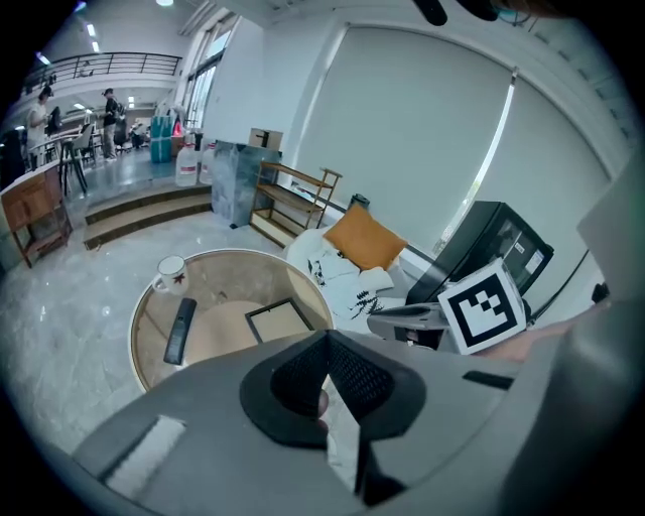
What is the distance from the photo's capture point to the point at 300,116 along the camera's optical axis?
49.28 inches

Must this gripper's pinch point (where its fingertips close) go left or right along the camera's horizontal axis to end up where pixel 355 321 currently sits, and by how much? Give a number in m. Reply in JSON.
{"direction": "right", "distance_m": 0.162}

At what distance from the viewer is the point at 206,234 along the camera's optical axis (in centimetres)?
121.5

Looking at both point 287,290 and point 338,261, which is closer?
point 287,290

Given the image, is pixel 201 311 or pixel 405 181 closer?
pixel 201 311

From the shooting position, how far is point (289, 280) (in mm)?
612

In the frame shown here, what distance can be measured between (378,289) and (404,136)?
1319 millimetres

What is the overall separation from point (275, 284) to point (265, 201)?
1262 mm

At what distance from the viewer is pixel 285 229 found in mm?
1664

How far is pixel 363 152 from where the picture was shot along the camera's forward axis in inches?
49.71

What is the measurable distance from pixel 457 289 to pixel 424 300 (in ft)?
2.672

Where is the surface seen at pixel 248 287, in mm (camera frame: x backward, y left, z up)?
(-650, 351, -145)

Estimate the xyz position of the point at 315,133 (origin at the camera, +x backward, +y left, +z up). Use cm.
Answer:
(-138.0, 9.6, 132.7)

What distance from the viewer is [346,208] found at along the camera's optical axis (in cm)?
158.0

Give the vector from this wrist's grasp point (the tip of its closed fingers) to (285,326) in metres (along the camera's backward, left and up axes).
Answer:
(-0.276, 0.114, -0.136)

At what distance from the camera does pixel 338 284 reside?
3.370 feet

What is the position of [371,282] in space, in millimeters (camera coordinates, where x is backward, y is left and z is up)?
(-1028, -324, -184)

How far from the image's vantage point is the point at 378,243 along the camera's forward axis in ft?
3.649

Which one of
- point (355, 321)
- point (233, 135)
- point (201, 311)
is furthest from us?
point (233, 135)

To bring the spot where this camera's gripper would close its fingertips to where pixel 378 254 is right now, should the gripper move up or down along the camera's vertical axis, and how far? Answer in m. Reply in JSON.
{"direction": "up", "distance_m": 0.067}

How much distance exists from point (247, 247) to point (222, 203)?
0.612 m

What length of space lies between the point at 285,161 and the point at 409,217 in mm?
1414

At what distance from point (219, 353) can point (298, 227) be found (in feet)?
4.420

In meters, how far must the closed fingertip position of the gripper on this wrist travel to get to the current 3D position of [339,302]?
0.848

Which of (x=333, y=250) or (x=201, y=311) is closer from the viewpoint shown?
(x=201, y=311)

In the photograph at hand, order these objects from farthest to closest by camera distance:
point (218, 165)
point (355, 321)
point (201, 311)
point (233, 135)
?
point (233, 135), point (218, 165), point (355, 321), point (201, 311)

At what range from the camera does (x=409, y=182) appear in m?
1.181
